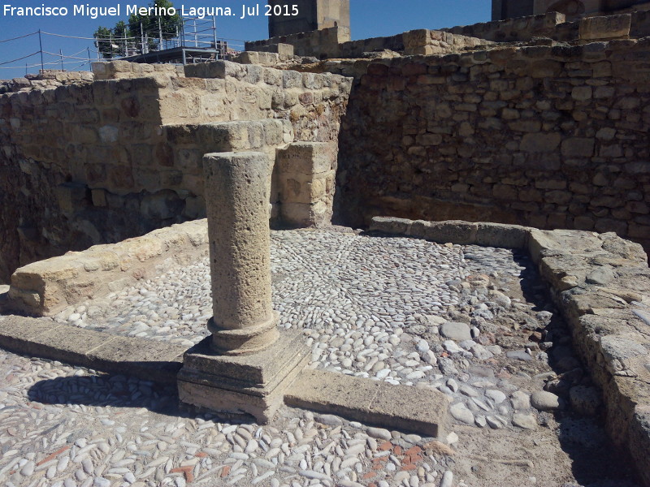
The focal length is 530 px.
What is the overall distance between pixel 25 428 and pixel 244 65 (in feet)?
15.0

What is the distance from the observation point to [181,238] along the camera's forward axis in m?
4.98

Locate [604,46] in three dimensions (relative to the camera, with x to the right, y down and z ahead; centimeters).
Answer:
(364, -257, 685)

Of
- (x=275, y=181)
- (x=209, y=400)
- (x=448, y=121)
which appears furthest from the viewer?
(x=448, y=121)

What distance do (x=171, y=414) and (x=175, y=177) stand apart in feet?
11.1

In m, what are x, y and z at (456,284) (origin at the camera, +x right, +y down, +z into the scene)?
(1.11, 0.35, 4.44)

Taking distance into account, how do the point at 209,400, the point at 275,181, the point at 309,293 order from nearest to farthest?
the point at 209,400, the point at 309,293, the point at 275,181

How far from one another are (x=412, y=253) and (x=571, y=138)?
362 centimetres

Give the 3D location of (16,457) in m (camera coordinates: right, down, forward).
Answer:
(-1.44, 1.00, 2.45)

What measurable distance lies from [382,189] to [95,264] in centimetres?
570

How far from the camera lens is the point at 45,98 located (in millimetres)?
6602

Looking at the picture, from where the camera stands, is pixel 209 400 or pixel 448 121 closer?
pixel 209 400

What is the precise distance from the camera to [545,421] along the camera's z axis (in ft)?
8.94

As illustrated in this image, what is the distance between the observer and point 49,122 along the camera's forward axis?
6719mm

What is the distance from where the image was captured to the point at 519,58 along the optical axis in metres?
7.48

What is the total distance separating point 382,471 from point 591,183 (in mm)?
6307

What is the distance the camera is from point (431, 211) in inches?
342

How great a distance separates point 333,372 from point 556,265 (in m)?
2.28

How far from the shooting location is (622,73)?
6852 millimetres

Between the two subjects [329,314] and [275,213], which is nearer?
[329,314]

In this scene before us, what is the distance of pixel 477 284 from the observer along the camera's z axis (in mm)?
4430

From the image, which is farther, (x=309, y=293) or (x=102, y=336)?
(x=309, y=293)

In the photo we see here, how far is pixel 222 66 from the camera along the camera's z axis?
5.75 m
